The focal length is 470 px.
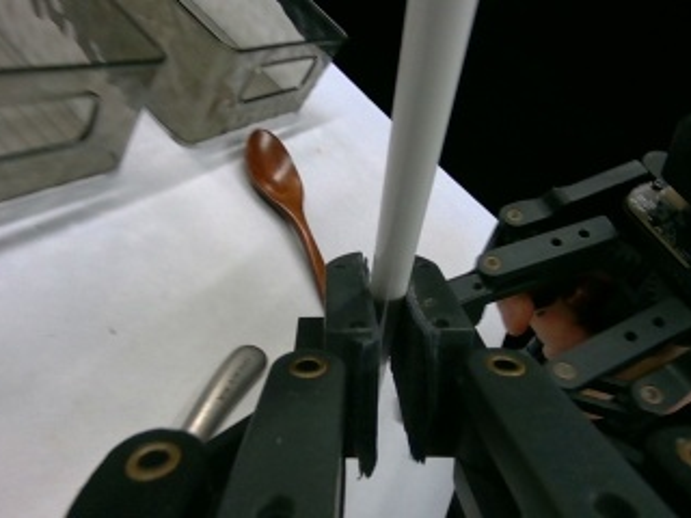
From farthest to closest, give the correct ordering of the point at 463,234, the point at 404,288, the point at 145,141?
the point at 463,234 > the point at 145,141 > the point at 404,288

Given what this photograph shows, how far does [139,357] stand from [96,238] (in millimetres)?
67

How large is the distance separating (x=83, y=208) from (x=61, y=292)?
0.052 metres

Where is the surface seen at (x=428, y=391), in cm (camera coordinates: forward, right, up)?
(7.9, 1.4, -2.2)

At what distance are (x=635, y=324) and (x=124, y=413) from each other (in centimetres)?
19.1

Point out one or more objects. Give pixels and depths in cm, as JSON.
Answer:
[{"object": "wooden spoon", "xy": [279, 188], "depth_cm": 31.3}, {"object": "white chopstick", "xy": [415, 141], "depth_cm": 6.8}]

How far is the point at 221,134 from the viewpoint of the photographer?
1.095 ft

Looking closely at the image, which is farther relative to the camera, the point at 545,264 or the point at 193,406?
the point at 193,406

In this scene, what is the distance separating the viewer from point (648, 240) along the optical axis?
6.26 inches

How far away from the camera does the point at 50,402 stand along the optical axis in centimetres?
17.7

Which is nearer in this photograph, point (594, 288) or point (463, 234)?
point (594, 288)

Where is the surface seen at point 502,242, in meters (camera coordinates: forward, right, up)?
(0.177, 0.059, 0.006)

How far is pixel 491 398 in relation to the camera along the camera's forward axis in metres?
0.063

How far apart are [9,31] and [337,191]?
0.233 meters

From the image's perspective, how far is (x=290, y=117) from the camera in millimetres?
402

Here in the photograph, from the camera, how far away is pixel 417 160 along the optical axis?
0.070 metres

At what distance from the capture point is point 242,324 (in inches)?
9.82

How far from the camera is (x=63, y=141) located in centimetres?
21.0
